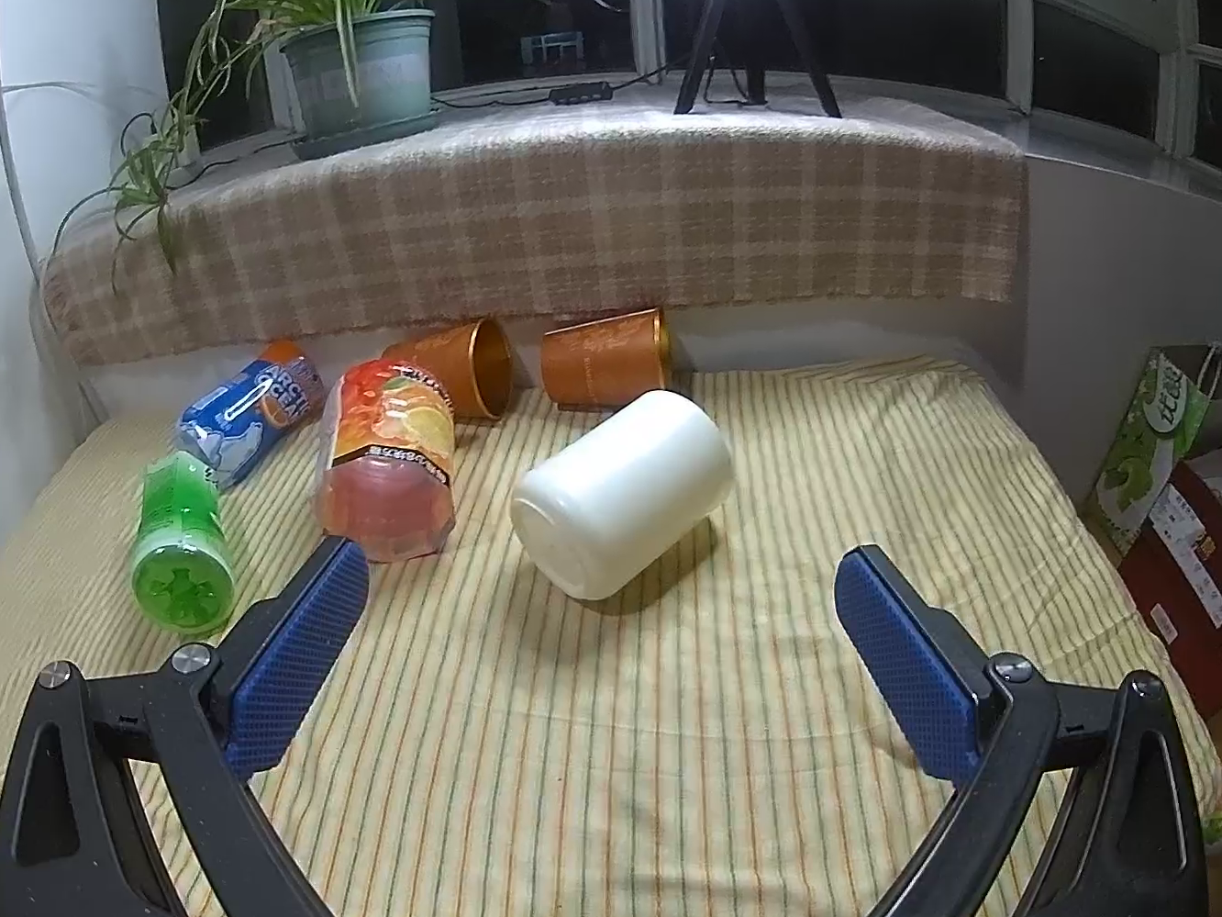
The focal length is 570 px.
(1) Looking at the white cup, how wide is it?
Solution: about 0.069 m
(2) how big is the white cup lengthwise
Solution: about 0.112 m
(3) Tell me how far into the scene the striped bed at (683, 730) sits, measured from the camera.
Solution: about 0.202 m
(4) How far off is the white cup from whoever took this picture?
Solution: about 0.245 m
